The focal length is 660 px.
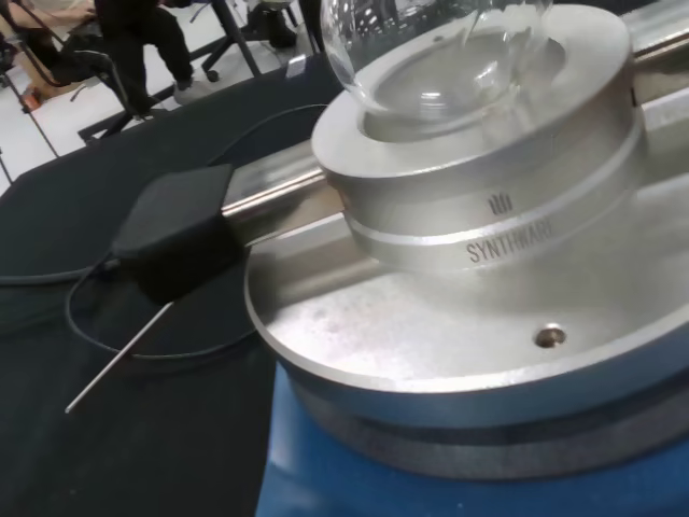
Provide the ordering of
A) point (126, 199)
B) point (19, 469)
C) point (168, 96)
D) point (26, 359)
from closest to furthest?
point (19, 469) → point (26, 359) → point (126, 199) → point (168, 96)

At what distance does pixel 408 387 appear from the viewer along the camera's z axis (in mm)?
124

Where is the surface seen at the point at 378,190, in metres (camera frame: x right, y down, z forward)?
(0.007, -0.015, 0.141)

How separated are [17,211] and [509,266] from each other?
59.5 cm

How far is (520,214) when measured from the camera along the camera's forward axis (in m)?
0.136

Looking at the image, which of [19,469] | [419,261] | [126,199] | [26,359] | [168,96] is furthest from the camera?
[168,96]

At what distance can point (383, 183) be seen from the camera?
0.452 feet

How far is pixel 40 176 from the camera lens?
68.6 centimetres

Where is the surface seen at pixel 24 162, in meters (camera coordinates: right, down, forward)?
(-1.657, -0.501, 3.406)

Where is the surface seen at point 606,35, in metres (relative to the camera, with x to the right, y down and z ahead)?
(0.057, -0.049, 0.145)

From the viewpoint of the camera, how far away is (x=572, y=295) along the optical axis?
127mm

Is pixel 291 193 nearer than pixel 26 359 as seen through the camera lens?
Yes

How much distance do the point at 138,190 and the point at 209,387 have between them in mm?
288

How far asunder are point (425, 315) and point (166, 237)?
68mm

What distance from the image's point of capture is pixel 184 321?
358 millimetres

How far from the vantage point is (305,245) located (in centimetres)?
18.0

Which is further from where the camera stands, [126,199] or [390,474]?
[126,199]

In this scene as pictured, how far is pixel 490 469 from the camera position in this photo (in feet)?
0.438

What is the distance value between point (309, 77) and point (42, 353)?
33.7 centimetres

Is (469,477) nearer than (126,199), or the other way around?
(469,477)

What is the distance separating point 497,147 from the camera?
0.127 m

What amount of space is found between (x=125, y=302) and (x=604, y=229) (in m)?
0.325

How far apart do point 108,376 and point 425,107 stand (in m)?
0.257
